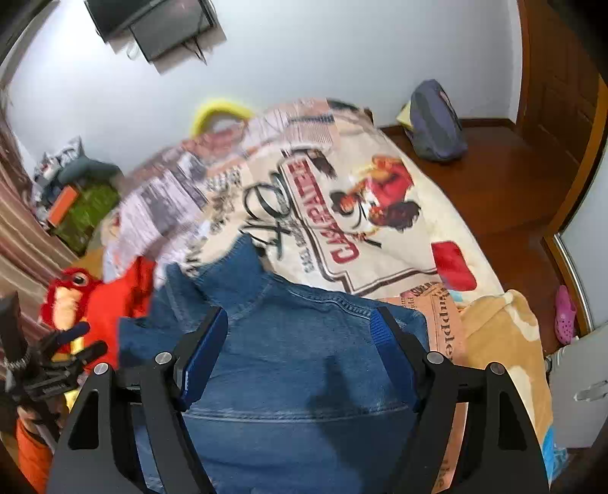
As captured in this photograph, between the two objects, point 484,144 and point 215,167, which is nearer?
point 215,167

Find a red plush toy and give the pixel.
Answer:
(68, 296)

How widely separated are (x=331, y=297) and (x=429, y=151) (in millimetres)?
1129

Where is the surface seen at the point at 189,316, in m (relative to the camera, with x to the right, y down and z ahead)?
(-0.132, 0.080, 0.261)

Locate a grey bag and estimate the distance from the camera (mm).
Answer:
[433, 121], 934 mm

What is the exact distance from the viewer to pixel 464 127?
1146 mm

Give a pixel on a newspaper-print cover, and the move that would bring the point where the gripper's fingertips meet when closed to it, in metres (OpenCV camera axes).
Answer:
(342,212), offset (0.078, -0.104, 0.270)

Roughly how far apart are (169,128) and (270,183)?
1.17 meters

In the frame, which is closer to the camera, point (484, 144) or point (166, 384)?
point (166, 384)

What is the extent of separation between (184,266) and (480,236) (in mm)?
1037

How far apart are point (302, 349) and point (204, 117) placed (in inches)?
51.63

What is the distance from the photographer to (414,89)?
1.00 meters

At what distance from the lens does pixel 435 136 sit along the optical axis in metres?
0.95

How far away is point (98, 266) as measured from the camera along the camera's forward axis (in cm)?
64.5

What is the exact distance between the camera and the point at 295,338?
0.854 ft

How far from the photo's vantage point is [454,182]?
937mm

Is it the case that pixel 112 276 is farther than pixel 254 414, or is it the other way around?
pixel 112 276

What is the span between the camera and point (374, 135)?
0.46m

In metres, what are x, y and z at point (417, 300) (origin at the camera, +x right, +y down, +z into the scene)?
(0.144, 0.059, 0.250)

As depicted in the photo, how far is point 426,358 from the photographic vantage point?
0.231 feet
